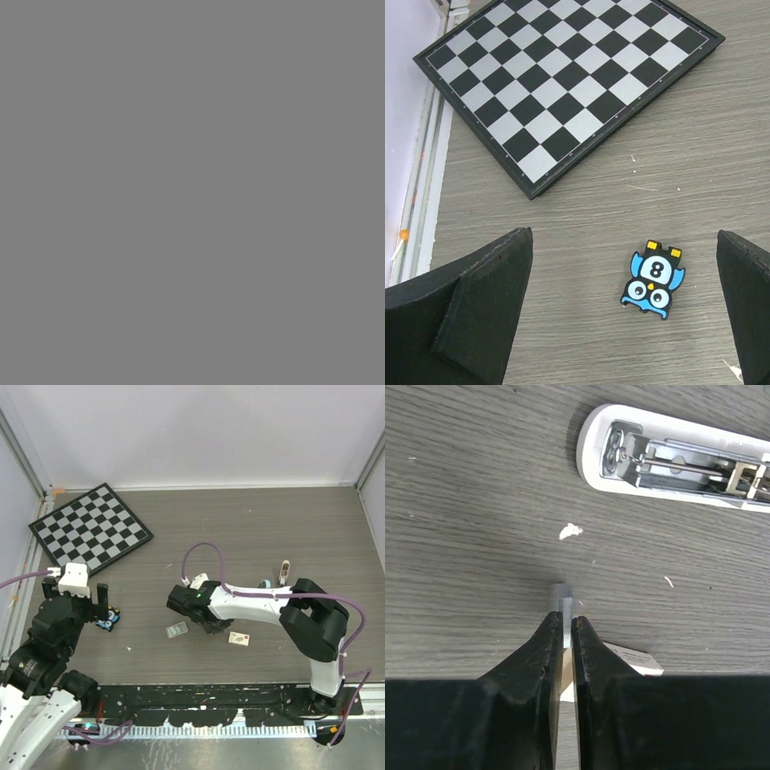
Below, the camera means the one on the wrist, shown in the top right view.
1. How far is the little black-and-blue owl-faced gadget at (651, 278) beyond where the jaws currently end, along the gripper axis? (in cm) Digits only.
7.2
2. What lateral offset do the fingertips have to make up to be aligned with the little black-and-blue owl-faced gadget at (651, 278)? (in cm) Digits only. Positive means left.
-2.4
